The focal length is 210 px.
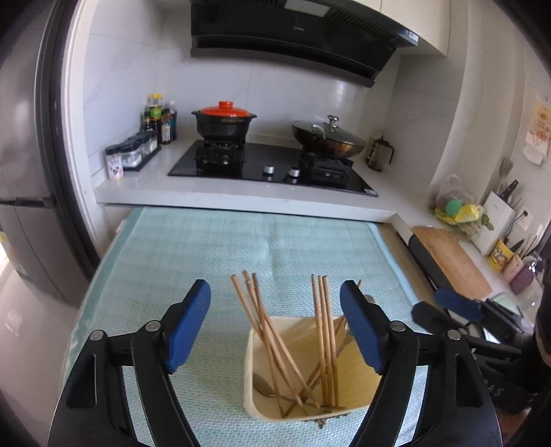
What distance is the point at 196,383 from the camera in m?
0.248

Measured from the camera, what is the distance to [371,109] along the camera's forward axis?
975 millimetres

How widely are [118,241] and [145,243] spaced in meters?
0.085

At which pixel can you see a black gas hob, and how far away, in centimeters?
(269, 165), 69.6 centimeters

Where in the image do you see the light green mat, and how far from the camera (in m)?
[207, 248], 0.486 m

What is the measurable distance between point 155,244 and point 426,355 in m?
0.531

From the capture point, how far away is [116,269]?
37.6cm

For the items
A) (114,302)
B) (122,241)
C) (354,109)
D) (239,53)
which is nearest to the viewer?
(114,302)

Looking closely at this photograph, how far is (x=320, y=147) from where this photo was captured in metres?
0.733

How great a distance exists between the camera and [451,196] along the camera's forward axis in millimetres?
651

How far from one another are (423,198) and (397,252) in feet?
1.259

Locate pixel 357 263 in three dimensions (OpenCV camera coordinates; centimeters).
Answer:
(22.4, 9.5, 53.0)

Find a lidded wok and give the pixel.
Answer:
(327,138)

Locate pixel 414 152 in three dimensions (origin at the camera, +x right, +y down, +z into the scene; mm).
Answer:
(674, -363, 814)

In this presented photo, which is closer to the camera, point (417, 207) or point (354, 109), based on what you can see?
point (417, 207)

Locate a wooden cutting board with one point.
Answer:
[451,261]

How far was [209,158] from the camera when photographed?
73.0 centimetres

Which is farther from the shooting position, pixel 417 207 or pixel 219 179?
pixel 417 207

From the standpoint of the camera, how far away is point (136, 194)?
0.535 metres

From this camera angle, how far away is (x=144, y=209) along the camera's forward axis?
550mm

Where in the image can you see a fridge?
(24, 172)

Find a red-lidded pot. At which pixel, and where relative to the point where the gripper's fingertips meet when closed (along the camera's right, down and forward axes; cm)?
[224, 120], offset (-17.2, -40.9, 53.3)

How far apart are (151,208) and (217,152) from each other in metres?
0.325
